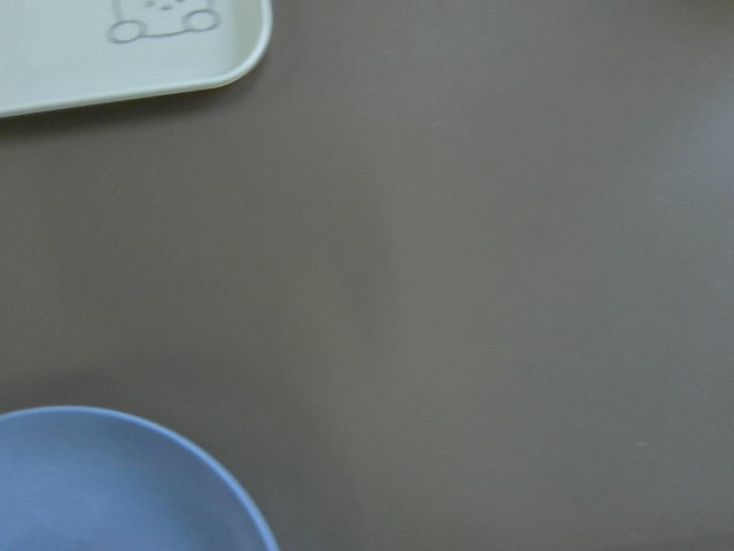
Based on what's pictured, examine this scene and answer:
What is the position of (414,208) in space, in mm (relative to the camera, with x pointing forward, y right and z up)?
(287, 25, 35)

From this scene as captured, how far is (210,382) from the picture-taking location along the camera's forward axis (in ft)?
0.921

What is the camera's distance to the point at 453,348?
0.282 metres

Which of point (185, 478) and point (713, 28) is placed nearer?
point (185, 478)

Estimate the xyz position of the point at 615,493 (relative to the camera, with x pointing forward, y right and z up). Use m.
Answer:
(0.276, 0.129, -0.114)

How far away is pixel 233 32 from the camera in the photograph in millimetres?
290

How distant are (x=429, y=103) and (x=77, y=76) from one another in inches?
7.58

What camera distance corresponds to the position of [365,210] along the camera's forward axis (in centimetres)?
28.6

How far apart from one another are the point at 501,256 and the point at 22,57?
28.3 centimetres

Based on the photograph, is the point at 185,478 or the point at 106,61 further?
the point at 106,61

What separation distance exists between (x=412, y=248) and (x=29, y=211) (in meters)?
0.208

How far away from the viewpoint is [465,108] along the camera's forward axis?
0.950ft

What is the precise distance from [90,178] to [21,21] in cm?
9.7

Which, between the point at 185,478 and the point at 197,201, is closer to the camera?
the point at 185,478

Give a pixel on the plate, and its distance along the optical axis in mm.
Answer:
[104,482], 273 mm

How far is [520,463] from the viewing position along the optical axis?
10.94 inches

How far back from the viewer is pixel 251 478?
0.911 feet

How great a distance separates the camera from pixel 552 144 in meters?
0.288
